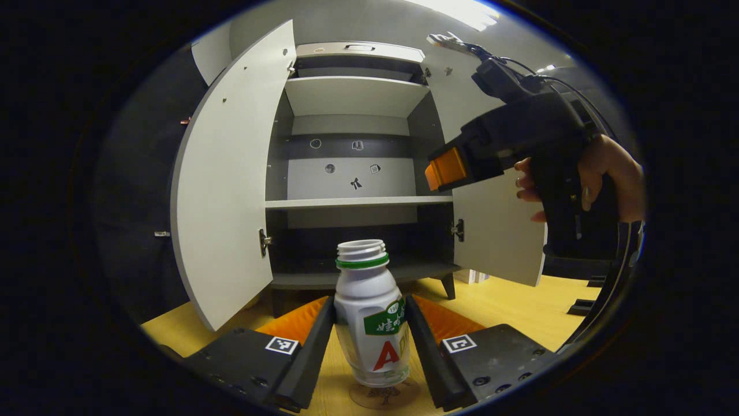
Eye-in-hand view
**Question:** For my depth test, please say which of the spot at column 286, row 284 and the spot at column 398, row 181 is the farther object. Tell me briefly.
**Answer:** Probably the spot at column 398, row 181.

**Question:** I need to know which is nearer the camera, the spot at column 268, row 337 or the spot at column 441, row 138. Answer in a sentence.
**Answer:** That would be the spot at column 268, row 337.

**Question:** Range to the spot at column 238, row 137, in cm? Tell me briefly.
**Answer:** Close to 23.1 cm.

